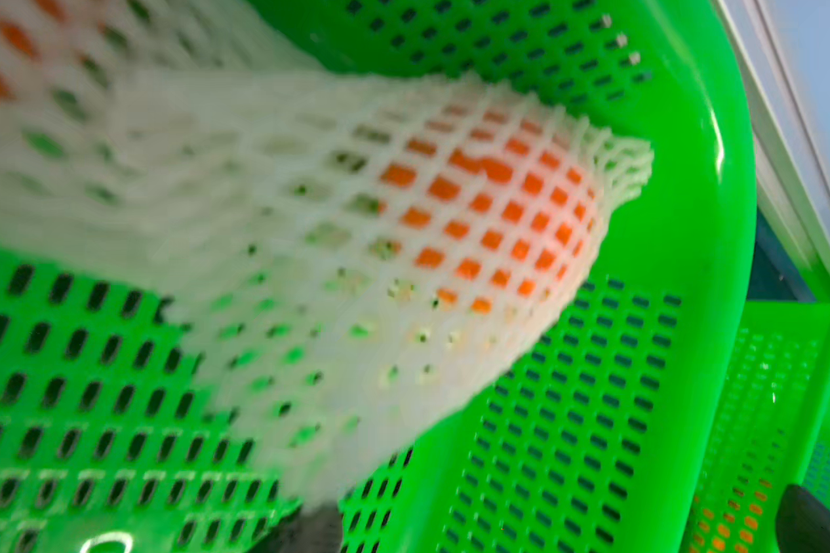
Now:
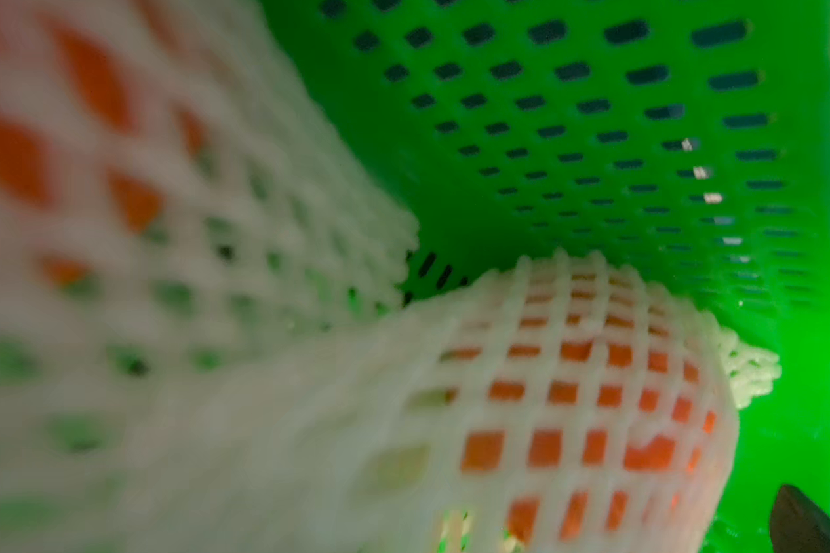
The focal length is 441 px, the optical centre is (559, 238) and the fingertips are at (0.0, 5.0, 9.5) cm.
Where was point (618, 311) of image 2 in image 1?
[465, 93]
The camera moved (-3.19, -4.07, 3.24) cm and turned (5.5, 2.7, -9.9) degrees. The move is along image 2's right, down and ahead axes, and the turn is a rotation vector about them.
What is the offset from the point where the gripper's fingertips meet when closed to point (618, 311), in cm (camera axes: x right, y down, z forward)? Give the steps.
Same point in image 1: (465, 93)
Lens distortion: small, but non-square pixels can throw off triangulation
Estimated depth ≈ 8.1 cm
Right of the camera = (x - centre x) · depth / focal length = (618 - 559) · 8.1 / 441 = 1.1 cm
Down from the camera = (y - centre y) · depth / focal length = (311 - 238) · 8.1 / 441 = 1.3 cm
Offset = (right, down, depth) - fingertips = (1.1, 1.3, 8.1) - (0.0, 5.0, 9.5) = (1.1, -3.7, -1.4) cm
Is that point where the fingertips would close? no
